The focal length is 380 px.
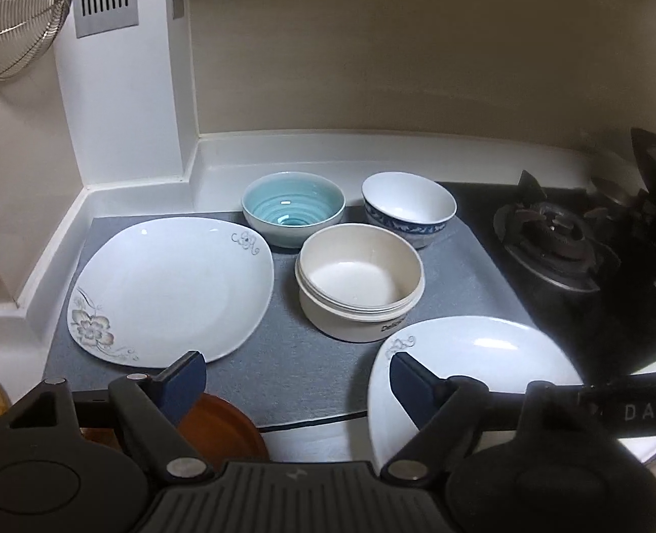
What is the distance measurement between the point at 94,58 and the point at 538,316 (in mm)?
608

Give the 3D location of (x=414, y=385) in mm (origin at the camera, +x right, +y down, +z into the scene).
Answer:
(28, 38, 116)

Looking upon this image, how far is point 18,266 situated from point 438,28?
0.68 meters

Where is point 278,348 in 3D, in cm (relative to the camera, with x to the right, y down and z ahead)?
(-4.5, 7.5, 33.9)

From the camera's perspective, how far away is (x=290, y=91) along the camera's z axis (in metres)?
0.56

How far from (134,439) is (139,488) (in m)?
0.02

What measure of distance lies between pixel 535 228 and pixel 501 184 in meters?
0.19

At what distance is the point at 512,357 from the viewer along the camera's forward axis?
0.33m

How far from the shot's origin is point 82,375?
11.10 inches

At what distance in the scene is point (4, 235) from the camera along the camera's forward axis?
25.9cm

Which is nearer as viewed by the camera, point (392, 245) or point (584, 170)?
point (392, 245)

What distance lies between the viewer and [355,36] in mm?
519

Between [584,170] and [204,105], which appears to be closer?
[204,105]

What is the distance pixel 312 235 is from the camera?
1.239 feet

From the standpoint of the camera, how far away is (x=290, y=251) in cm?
44.1

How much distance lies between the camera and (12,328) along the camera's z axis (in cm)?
27.7

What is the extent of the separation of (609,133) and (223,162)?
35.83 inches

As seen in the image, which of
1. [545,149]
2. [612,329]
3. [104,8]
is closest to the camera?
[104,8]

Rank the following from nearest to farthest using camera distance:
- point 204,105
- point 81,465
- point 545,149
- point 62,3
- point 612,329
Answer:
point 81,465, point 62,3, point 612,329, point 204,105, point 545,149

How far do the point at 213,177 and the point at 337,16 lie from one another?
32.8 cm

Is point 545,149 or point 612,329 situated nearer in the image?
point 612,329

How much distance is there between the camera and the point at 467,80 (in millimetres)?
596

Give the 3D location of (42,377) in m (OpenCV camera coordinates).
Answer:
(-0.268, 0.106, 0.270)
